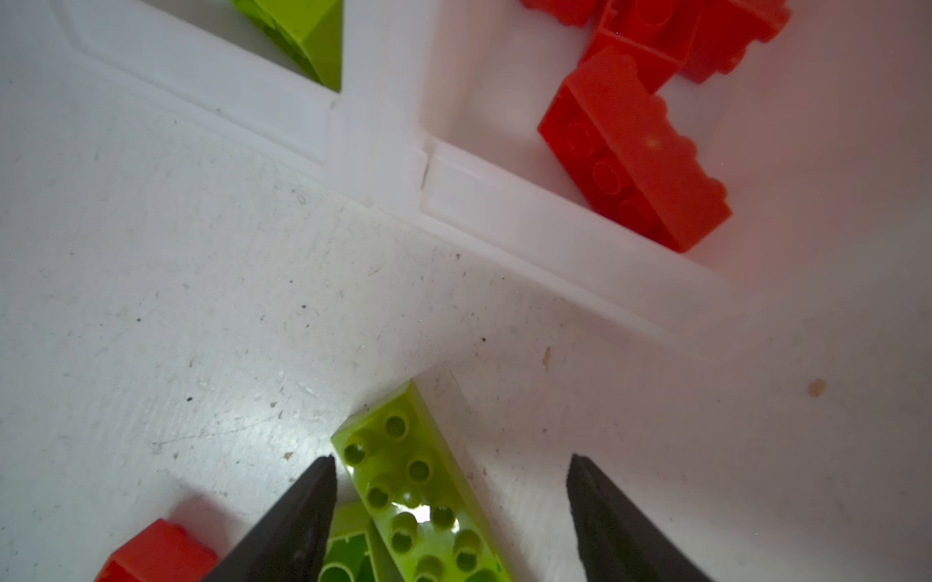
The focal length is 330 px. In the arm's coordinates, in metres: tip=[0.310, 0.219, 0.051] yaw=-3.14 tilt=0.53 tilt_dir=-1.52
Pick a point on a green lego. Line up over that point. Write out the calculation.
Green lego: at (413, 484)
Spot straight below the gripper: (447, 432)
Error right in the picture ≈ -0.011 m
Error up in the picture ≈ -0.012 m
Picture right, in the arm's axes = (cos(yaw), sin(yaw)) = (cos(-3.14), sin(-3.14)) = (-1.000, -0.002)
Picture up, in the arm's axes = (-sin(yaw), cos(yaw)) = (0.002, -1.000)
Move = error right · picture right + error up · picture up = -0.011 · (-1.000, -0.002) + (-0.012) · (0.002, -1.000) = (0.011, 0.012) m
New position = tip + move = (0.310, 0.219) + (0.011, 0.012) = (0.321, 0.231) m
Length of the move = √(0.011² + 0.012²) = 0.016 m
Already lined up (within 0.02 m)? 0.016 < 0.02, so yes
